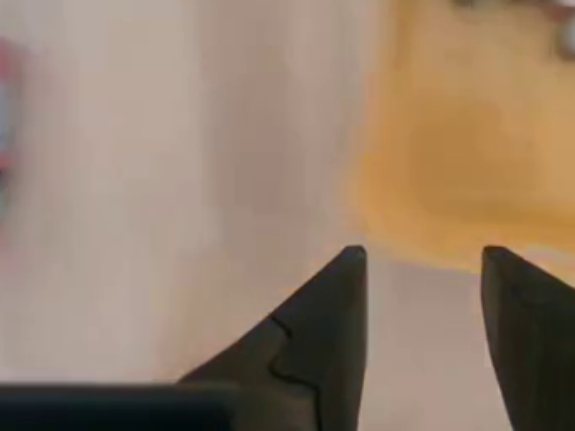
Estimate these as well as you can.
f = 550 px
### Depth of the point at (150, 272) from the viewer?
About 30.5 cm

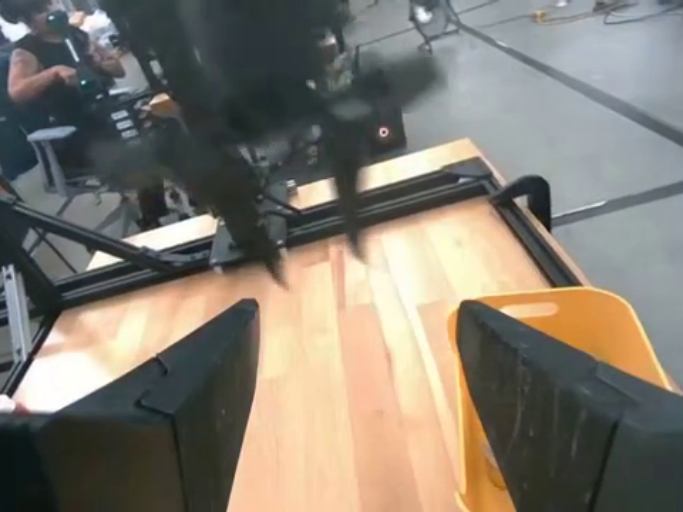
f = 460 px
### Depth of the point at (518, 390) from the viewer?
About 8.2 cm

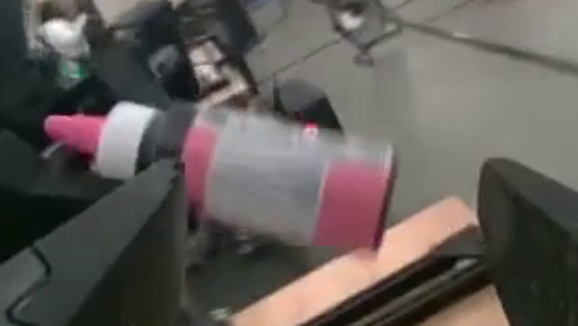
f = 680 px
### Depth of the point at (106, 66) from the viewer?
About 28.2 cm

